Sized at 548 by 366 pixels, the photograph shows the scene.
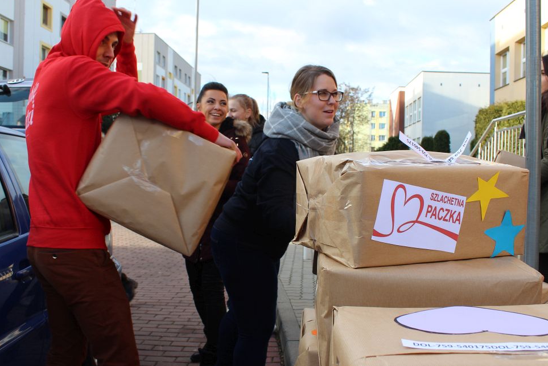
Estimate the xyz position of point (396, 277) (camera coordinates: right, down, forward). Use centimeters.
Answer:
(36, 28, 162)

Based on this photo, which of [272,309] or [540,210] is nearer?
[272,309]

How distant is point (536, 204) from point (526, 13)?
82cm

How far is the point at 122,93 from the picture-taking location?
193 cm

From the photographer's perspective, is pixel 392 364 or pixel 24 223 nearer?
pixel 392 364

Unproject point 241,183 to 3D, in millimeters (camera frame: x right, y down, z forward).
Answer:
(-147, 4, 2517)

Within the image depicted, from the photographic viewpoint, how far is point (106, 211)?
1943 millimetres

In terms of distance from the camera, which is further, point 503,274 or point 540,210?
point 540,210

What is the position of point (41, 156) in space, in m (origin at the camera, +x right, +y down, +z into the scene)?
(-0.83, -0.09, 1.99)

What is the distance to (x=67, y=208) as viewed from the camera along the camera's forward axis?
1987 mm

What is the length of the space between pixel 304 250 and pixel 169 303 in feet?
7.80

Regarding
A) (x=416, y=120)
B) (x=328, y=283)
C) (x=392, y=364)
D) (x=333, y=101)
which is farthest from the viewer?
(x=416, y=120)

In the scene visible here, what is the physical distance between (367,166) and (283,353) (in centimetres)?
274

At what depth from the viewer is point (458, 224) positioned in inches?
68.2

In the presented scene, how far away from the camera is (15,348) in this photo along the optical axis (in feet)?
7.61

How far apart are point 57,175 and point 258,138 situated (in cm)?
239

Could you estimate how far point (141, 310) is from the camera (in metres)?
5.42

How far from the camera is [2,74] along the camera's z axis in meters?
28.0

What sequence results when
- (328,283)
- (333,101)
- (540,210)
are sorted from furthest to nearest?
1. (540,210)
2. (333,101)
3. (328,283)

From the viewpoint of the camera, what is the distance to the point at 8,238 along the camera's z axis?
99.9 inches

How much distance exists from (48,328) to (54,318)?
1.71 ft

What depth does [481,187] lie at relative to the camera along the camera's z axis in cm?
175

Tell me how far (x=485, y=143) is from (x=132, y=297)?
551 cm
